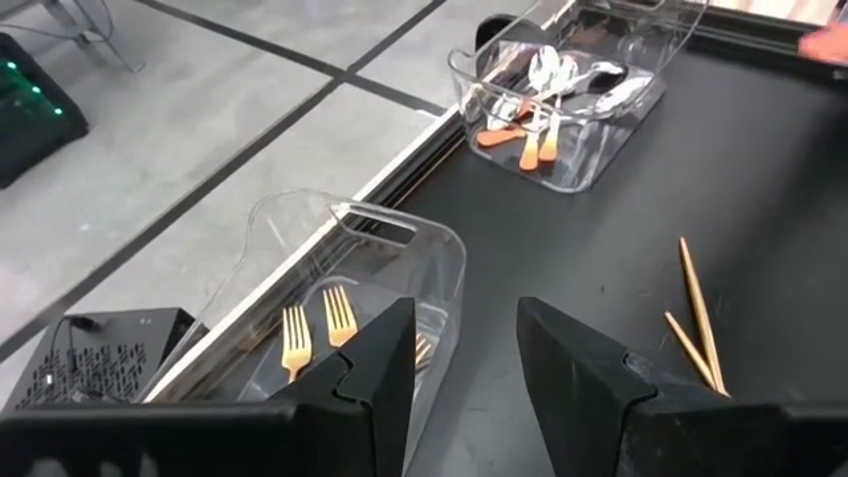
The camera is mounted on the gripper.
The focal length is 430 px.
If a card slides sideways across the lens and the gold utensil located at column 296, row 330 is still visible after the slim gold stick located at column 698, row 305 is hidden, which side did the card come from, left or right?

Right

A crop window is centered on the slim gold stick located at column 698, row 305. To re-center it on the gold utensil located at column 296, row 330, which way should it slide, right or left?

Left

